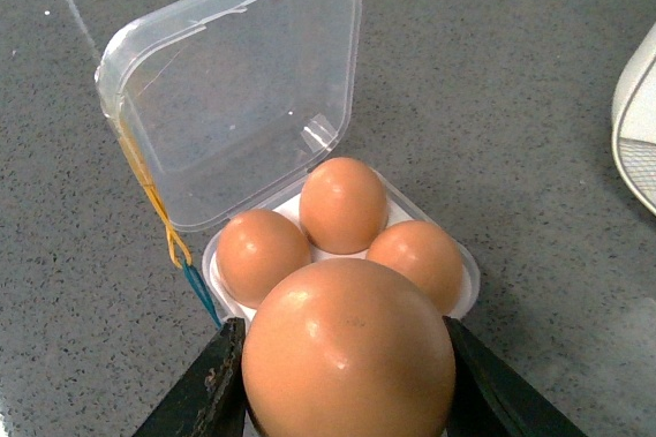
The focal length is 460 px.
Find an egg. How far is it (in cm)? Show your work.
Position in the image: (348, 361)
Endpoints: (251, 324), (445, 421)
Apparent span = √((445 - 251)² + (421 - 324)²) = 217 px
Physical span ≈ 3.8 cm
Distance from the camera = focal length × physical span / apparent span = 460 × 3.8 / 217 = 8.1 cm
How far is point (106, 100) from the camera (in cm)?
14.4
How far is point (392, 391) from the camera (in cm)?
7.4
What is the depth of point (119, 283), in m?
0.253
